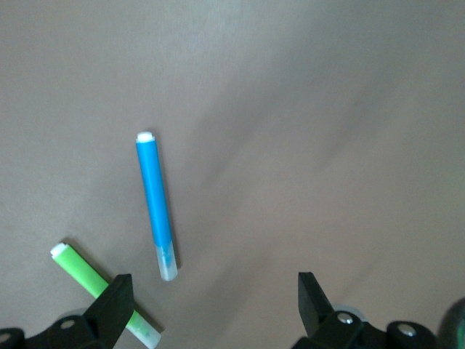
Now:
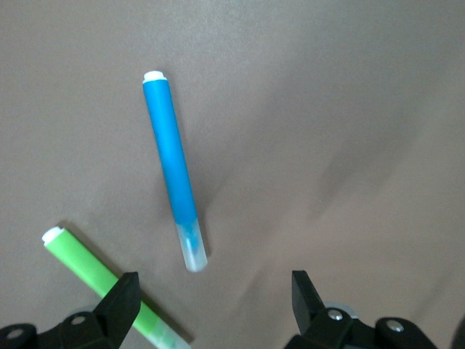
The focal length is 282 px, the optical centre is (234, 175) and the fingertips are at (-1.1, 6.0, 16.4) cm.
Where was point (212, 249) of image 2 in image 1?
[182, 263]
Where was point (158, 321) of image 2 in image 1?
[137, 315]
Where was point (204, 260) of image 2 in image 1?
[175, 272]
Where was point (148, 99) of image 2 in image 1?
[140, 155]
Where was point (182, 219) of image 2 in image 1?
[160, 242]
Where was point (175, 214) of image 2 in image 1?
[155, 238]
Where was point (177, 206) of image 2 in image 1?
[157, 232]
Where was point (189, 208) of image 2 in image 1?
[166, 234]
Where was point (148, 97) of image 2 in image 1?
[140, 153]
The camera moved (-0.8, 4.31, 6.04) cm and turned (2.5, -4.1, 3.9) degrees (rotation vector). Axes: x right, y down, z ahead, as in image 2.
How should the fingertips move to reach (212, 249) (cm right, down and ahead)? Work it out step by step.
Match in image 1: (182, 263)
Lens distortion: small
Without the rotation = (182, 263) rotated by (-2.5, 4.1, -3.9) degrees = (209, 278)
Parallax in y = 278 − 249 = 29 px
Pixels from centre = 278 − 175 = 103 px
Depth = (focal length × move down − pixels from centre × move ahead) / parallax = (282 × 4.31 − 103 × 6.04) / 29 = (1215.42 − 622.12) / 29 = 593.3 / 29 = 20.5 cm
Right of the camera = (x − centre x) × depth / focal length = (212 − 234) × 20.5 / 282 = -1.6 cm
Down from the camera = (y − centre y) × depth / focal length = (249 − 175) × 20.5 / 282 = 5.4 cm
From the fingertips = (right, down, depth) − fingertips = (-1.6, 5.4, 20.5) − (-1.1, 6.0, 16.4) = (-0.5, -0.6, 4.1) cm
If I closed now, would that point be between the fingertips? no
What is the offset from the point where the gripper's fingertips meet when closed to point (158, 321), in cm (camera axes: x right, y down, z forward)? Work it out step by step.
Match in image 1: (137, 315)
Lens distortion: small, but the point shifts too little to triangulate reliably
Estimated depth ≈ 20.0 cm
Right of the camera = (x − centre x) × depth / focal length = (158 − 234) × 20.0 / 282 = -5.4 cm
Down from the camera = (y − centre y) × depth / focal length = (321 − 175) × 20.0 / 282 = 10.4 cm
From the fingertips = (right, down, depth) − fingertips = (-5.4, 10.4, 20.0) − (-1.1, 6.0, 16.4) = (-4.3, 4.4, 3.6) cm
If I closed now, would that point be between the fingertips? no
